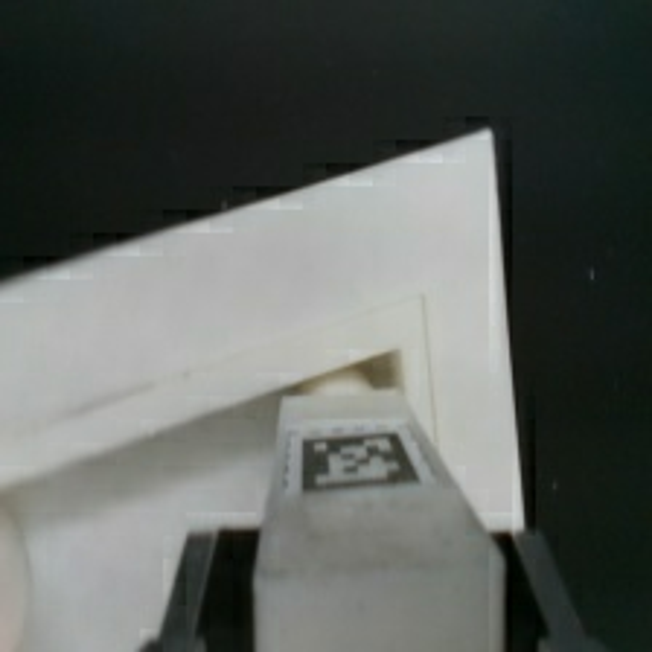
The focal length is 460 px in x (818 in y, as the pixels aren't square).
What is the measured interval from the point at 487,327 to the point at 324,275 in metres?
0.042

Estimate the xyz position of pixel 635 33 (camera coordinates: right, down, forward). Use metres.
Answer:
(0.094, -0.050, 0.142)

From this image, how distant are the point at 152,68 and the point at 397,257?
0.081 m

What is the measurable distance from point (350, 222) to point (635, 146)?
3.82 inches

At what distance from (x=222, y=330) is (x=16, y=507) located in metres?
0.082

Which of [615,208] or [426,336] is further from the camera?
[615,208]

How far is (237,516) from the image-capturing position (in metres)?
0.147

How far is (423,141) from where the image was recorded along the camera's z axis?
14.2 centimetres

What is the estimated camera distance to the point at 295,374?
0.117 m

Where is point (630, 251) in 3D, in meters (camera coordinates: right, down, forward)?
(0.095, -0.012, 0.147)

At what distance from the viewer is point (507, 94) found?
142 millimetres

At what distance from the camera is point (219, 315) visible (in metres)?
0.115

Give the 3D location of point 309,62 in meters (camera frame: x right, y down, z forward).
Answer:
(-0.006, -0.044, 0.140)

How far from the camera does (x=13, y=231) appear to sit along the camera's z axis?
14.0 centimetres

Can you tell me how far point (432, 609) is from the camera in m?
0.060

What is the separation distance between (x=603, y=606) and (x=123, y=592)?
0.158m

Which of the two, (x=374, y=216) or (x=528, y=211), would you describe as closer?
(x=374, y=216)

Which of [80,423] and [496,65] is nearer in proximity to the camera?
[80,423]

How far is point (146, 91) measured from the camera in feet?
0.455

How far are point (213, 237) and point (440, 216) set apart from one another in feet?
0.185

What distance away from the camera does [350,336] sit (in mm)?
117
